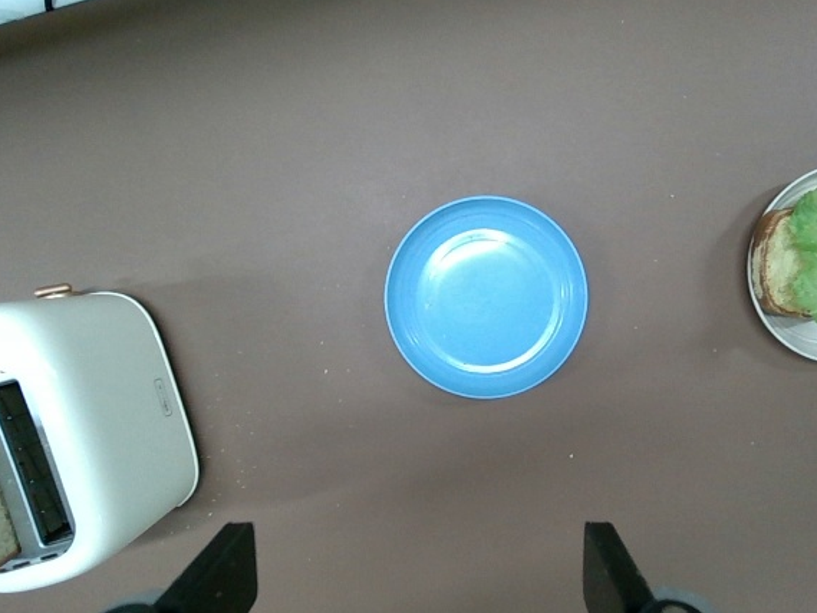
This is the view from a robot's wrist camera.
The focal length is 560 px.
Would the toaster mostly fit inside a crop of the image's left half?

Yes.

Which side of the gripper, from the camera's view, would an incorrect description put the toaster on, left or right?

Right.

